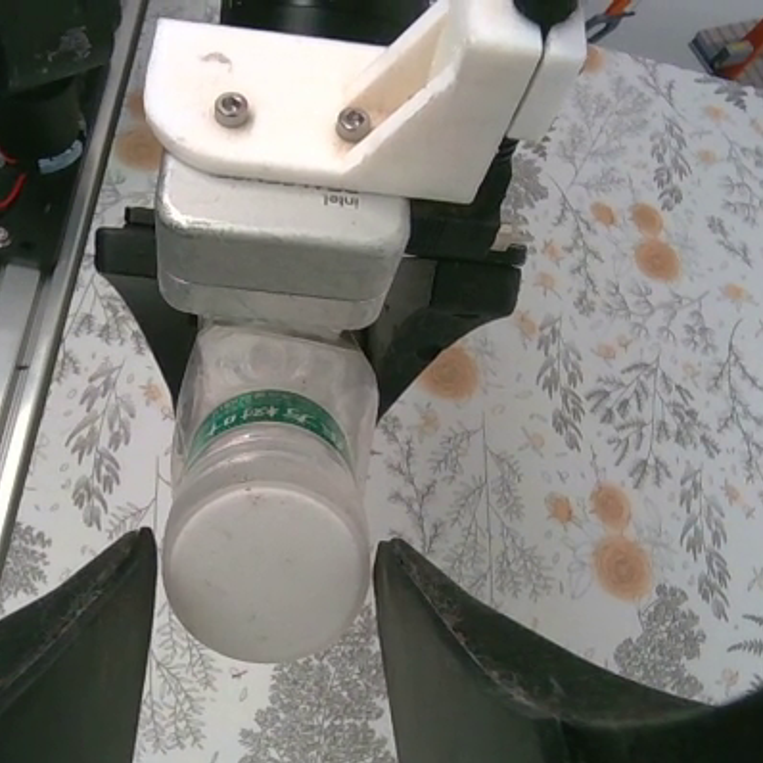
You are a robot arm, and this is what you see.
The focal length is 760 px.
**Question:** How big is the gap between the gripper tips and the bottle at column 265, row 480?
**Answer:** The gap between the jaw tips and the bottle at column 265, row 480 is about 1.9 cm.

